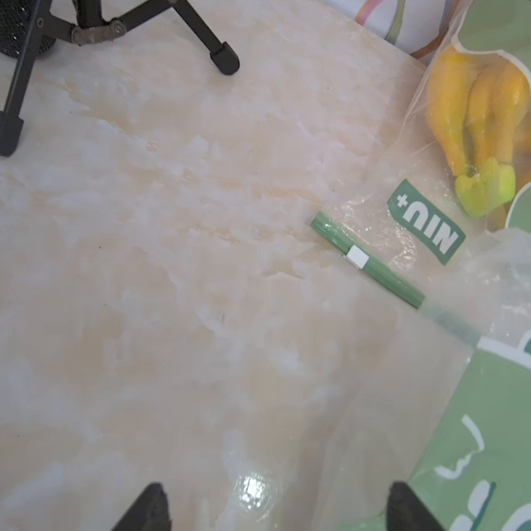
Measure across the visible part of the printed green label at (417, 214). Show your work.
Physical span ≈ 6.1 cm
Edge pixels: (394, 193), (456, 250)
Apparent span = √((456 − 394)² + (250 − 193)²) = 84 px
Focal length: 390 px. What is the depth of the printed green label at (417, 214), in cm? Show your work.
Depth = focal length × physical span / apparent span = 390 × 6.1 / 84 = 28.3 cm
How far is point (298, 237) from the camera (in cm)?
26.3
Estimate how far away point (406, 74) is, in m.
0.383
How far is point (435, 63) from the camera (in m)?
0.323
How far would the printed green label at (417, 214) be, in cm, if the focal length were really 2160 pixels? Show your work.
Depth = focal length × physical span / apparent span = 2160 × 6.1 / 84 = 156.9 cm
